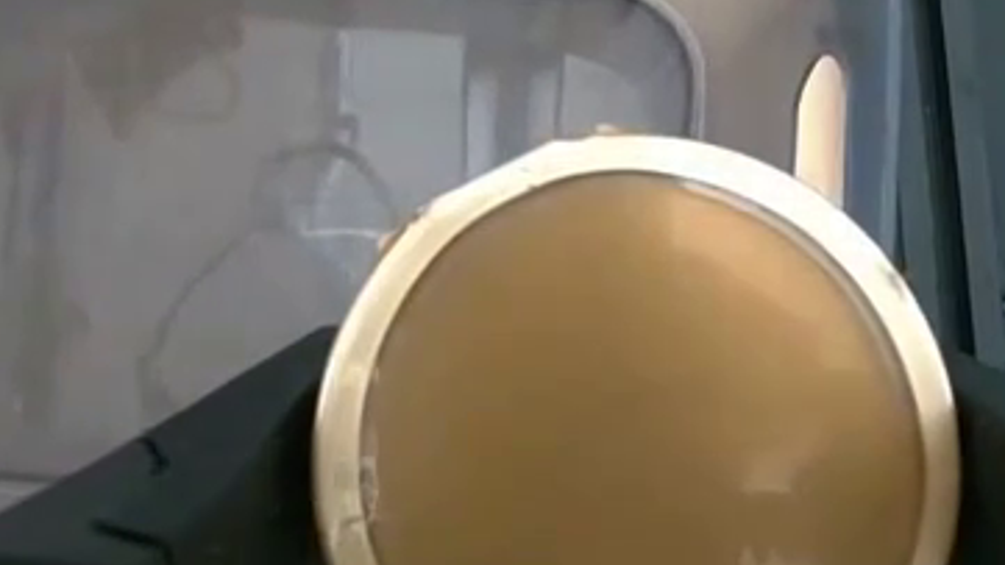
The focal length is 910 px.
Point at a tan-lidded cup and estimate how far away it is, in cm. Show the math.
Pixel: (636, 416)
Opposite edges: (315, 416), (956, 416)
Span in the image = 956 - 315 = 641 px
Physical span ≈ 5.8 cm
Depth = focal length × physical span / span in the image = 910 × 5.8 / 641 = 8.2 cm
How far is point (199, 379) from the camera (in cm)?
19.0
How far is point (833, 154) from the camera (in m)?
0.203
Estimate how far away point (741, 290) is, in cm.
8.1
